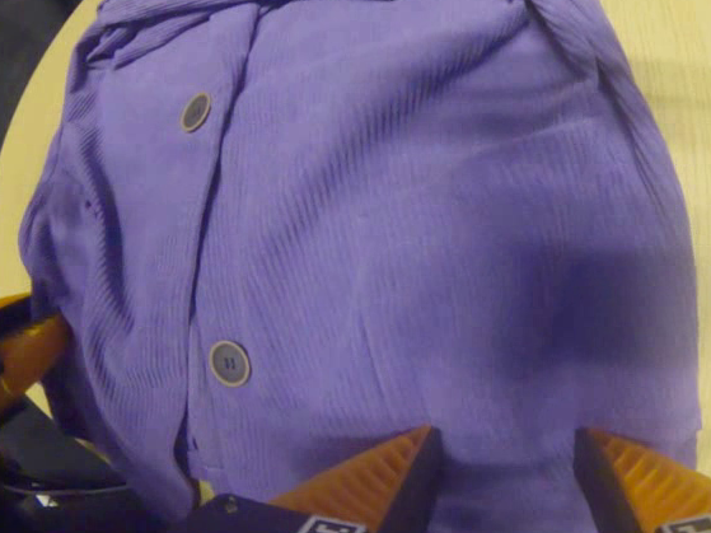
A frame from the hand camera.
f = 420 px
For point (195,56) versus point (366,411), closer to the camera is point (366,411).
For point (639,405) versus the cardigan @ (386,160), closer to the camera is point (639,405).
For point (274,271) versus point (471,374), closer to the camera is point (471,374).
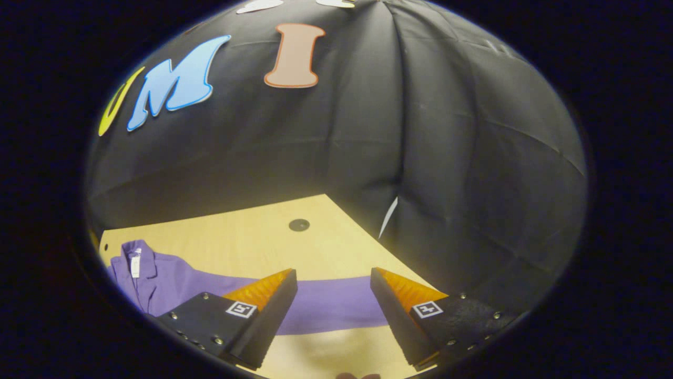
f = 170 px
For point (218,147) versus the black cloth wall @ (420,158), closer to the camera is point (218,147).
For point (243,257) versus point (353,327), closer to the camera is point (353,327).
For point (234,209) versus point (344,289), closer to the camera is point (344,289).
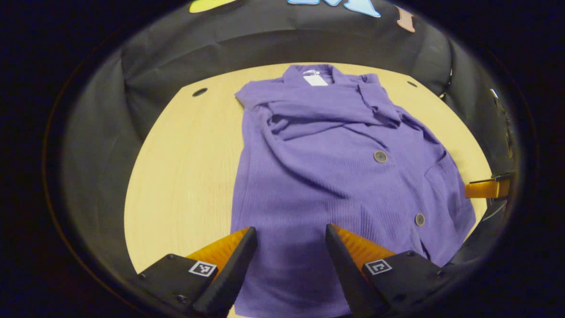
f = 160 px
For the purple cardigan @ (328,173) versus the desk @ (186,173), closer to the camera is the purple cardigan.
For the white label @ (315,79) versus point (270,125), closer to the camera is point (270,125).
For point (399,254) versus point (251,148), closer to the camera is point (399,254).
